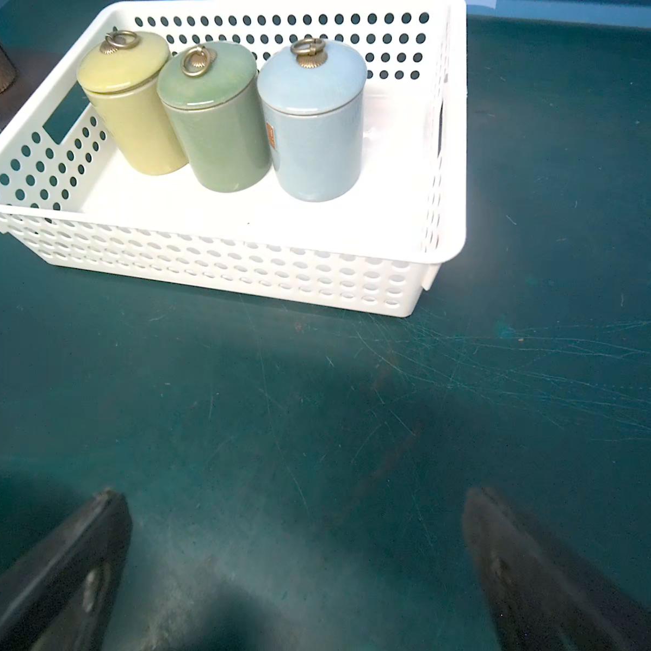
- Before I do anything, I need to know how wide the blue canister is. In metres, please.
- 0.075 meters
